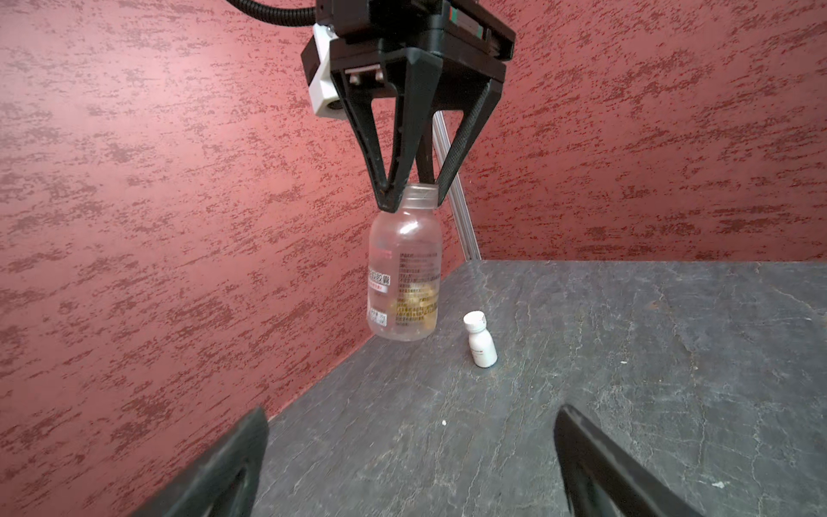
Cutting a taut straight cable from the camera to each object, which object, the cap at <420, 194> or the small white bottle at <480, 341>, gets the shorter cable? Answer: The cap
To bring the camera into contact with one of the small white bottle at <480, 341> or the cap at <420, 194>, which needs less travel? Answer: The cap
